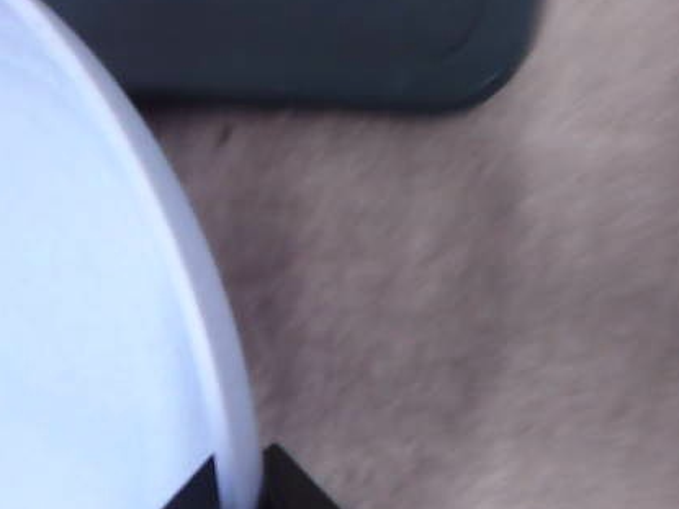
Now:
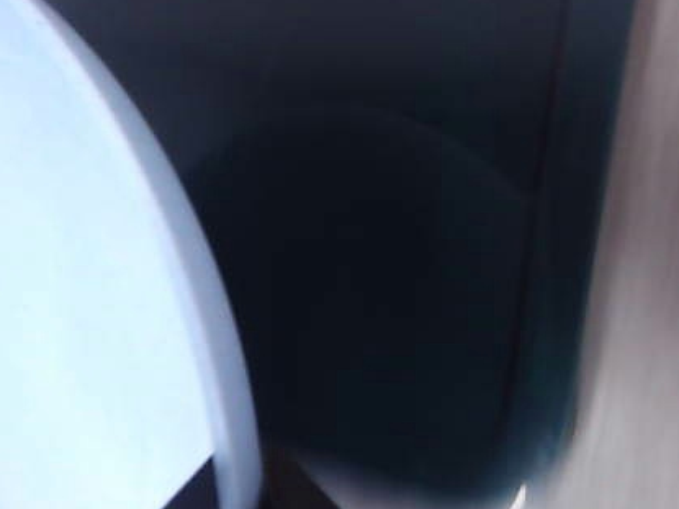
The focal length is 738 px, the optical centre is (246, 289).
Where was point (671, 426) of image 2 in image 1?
[605, 15]
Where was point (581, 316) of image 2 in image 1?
out of view
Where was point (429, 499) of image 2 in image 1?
[404, 105]
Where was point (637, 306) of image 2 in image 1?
out of view
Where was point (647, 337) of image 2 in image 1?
out of view
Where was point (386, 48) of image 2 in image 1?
out of view
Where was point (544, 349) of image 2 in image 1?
out of view
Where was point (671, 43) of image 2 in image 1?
out of view
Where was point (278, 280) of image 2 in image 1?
out of view
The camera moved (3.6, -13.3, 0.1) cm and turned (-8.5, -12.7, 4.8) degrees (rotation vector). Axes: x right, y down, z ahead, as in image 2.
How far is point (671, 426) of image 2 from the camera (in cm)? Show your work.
Same point in image 1: (605, 15)
Lens distortion: small
Without the rotation = (605, 15) rotated by (8.5, 12.7, -4.8) degrees = (841, -219)
Parallax in y = -219 − 426 = -645 px
Pixels from centre = -219 − 289 = -508 px
Depth = (focal length × move down − pixels from centre × move ahead) ÷ parallax = (738 × (-13.3) − (-508) × 0.1) ÷ (-645) = (-9815.4 − (-50.8)) ÷ (-645) = -9764.6 ÷ (-645) = 15.1 cm
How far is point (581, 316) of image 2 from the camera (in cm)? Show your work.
Same point in image 1: out of view, so can't triangulate
Estimated depth ≈ 15.4 cm
